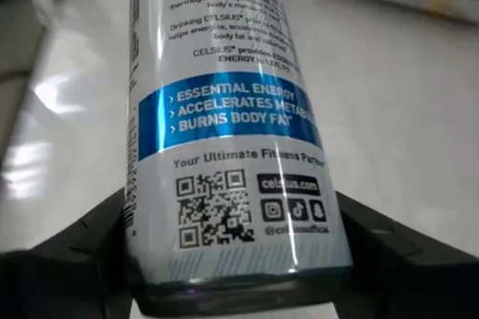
Is the can @ (237, 242) less than 2 cm from the gripper's fingertips? Yes or no?
Answer: no
